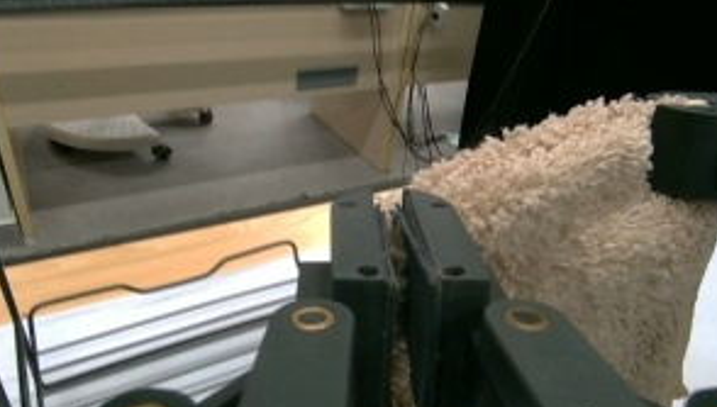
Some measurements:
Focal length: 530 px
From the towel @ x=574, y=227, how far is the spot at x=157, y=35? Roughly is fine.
137 centimeters
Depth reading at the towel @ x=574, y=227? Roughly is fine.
14 centimeters
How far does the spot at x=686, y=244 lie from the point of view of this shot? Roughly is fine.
15 centimeters
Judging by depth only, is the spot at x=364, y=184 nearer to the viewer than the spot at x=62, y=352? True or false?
false
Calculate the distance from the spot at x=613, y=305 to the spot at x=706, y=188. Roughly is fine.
4 centimeters
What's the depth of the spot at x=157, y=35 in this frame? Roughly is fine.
132 centimeters
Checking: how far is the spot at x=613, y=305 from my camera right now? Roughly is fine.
15 centimeters
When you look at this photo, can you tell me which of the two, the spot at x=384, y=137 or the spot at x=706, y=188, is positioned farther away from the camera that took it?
the spot at x=384, y=137
